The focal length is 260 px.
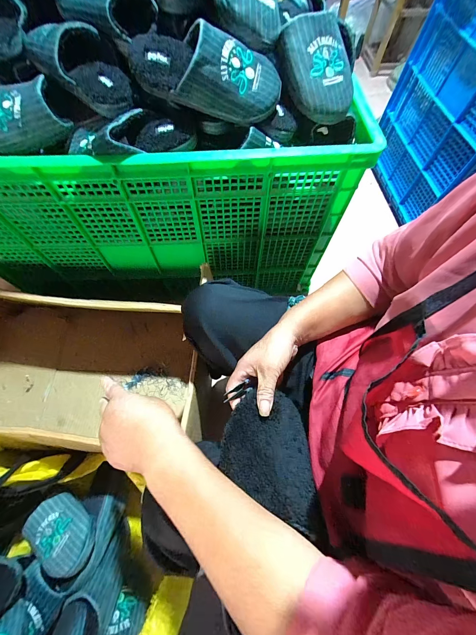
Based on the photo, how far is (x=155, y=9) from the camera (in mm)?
466

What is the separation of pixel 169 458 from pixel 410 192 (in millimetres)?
1232

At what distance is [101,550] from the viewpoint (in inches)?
22.23

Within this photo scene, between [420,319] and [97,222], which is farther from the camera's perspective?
[97,222]

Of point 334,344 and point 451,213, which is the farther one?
point 334,344

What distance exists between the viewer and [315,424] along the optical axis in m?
0.348

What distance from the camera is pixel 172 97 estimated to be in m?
0.457

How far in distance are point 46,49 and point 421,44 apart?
3.778 ft

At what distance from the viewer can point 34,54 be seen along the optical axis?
1.482 ft

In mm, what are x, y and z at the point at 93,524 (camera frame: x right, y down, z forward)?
(-309, 443, 558)

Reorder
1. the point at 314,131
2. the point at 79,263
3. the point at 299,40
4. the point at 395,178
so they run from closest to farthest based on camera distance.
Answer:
1. the point at 299,40
2. the point at 314,131
3. the point at 79,263
4. the point at 395,178

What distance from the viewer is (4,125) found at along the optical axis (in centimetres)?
44.3

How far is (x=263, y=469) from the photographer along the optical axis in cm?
32.0

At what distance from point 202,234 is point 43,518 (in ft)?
2.394

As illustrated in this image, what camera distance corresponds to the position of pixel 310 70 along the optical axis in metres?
0.469

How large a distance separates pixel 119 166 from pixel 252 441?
0.510 m

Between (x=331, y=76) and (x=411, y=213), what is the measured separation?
0.775 meters

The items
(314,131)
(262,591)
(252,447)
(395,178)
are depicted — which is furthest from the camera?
(395,178)

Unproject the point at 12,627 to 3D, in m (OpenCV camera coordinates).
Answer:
(-0.400, 0.549, 0.461)

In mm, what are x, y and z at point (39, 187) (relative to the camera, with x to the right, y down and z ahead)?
(-394, -258, 516)

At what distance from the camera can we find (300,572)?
0.679ft

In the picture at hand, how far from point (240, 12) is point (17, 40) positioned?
1.284ft

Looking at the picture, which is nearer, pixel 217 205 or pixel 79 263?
pixel 217 205
